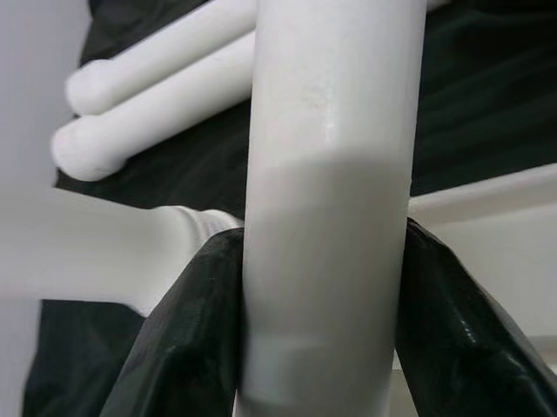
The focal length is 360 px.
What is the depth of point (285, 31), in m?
0.070
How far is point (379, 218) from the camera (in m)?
0.069
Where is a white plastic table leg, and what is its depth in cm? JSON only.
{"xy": [337, 78], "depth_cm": 6.7}
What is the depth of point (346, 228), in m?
0.067
